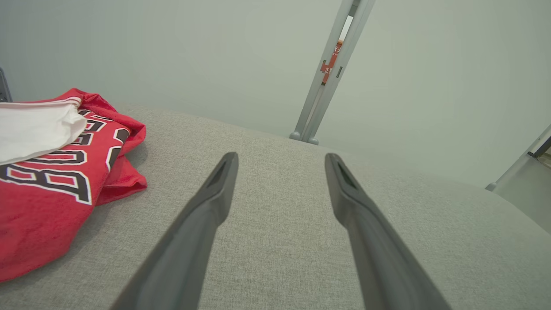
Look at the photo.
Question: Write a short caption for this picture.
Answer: A robot gripper reaches over a grey surface with red and white fabric lying off to the left.

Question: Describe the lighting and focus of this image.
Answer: The lighting is soft and even, and the scene is mostly sharp, with the nearest parts of the gripper slightly blurred.

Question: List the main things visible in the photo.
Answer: Two dark gripper fingers, a red fabric item with white lettering, a white piece of fabric, a grey textured surface, a pale wall or panel and a metal post with red markings are visible.

Question: Which one's nearer, the spot at pixel (405,83) or the point at (44,172)? Answer in a sentence.
Answer: The point at (44,172) is in front.

